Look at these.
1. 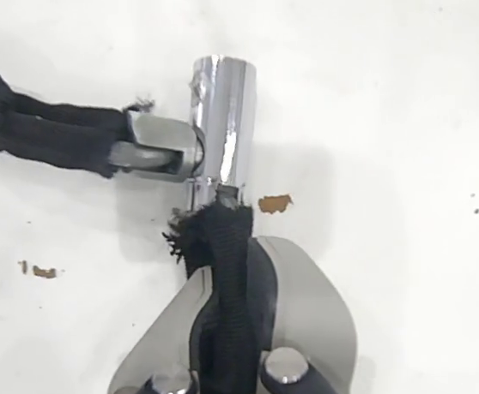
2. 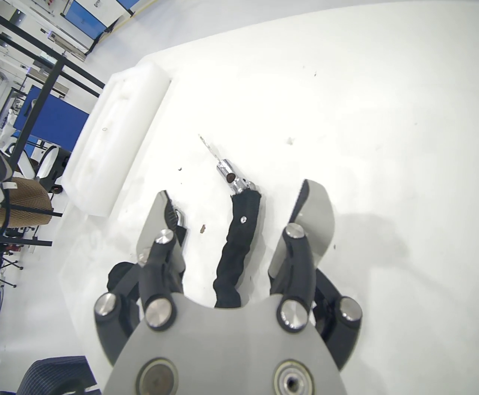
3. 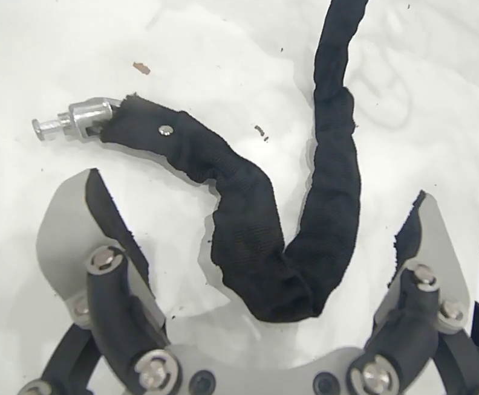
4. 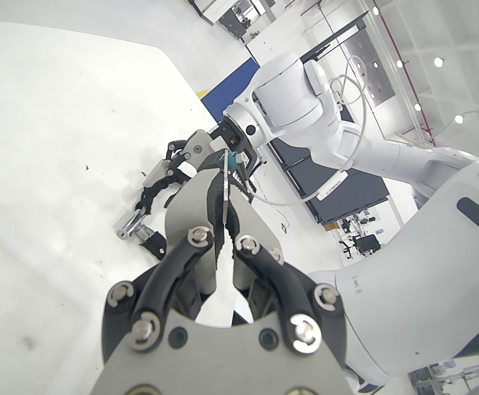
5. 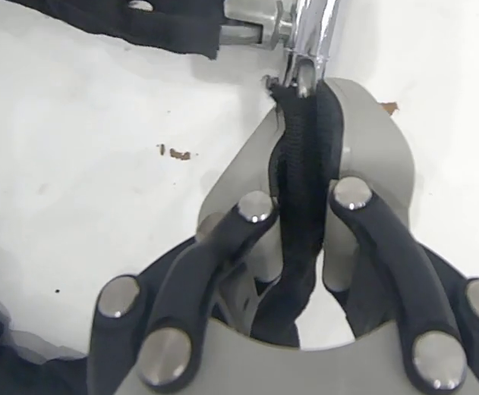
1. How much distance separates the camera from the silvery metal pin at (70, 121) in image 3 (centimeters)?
15 cm
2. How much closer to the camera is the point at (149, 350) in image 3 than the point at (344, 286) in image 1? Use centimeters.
7 cm
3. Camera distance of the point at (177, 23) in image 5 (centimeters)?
11 cm
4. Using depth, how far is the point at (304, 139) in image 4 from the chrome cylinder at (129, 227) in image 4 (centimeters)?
31 cm
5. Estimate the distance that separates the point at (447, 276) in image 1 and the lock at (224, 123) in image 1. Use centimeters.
9 cm
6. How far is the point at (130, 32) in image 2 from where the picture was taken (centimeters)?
284 cm
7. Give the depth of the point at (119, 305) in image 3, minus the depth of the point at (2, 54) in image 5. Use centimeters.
-7 cm
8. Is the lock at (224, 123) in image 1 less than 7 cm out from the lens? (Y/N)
N
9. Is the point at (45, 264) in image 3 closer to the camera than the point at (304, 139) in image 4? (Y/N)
Y
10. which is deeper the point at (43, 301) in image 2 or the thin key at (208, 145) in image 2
The point at (43, 301) in image 2
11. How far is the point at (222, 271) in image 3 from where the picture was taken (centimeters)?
15 cm
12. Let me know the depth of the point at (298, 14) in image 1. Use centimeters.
14 cm
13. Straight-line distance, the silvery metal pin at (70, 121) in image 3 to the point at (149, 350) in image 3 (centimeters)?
12 cm
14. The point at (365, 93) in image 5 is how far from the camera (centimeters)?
9 cm
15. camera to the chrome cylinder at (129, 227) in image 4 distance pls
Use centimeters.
28 cm
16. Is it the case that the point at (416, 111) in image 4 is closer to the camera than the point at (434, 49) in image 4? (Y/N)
N
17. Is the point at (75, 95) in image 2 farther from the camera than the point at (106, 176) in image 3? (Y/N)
Y
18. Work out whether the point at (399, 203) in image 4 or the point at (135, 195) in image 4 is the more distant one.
The point at (399, 203) in image 4
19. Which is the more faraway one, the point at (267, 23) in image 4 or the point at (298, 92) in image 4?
The point at (267, 23) in image 4
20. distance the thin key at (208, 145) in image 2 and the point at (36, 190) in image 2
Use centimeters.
149 cm
